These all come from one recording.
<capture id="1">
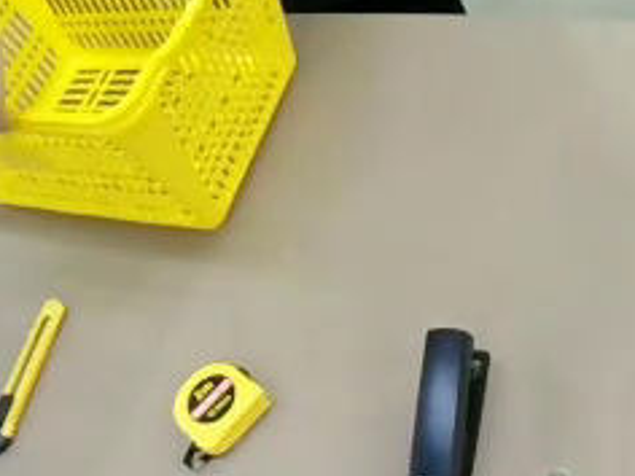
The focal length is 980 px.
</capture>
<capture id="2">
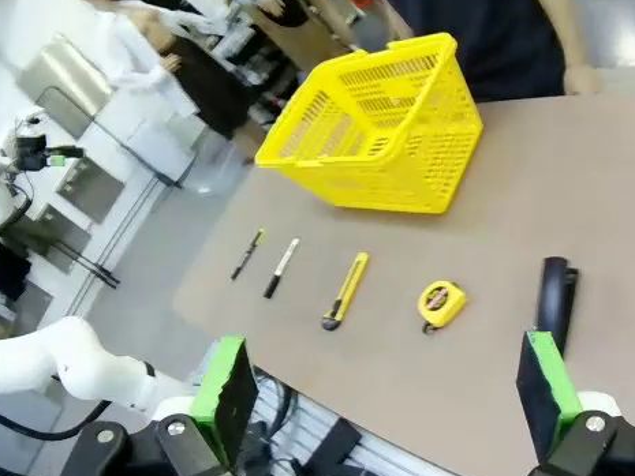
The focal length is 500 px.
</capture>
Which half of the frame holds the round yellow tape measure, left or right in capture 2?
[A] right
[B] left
A
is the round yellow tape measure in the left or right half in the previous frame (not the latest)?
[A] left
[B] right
A
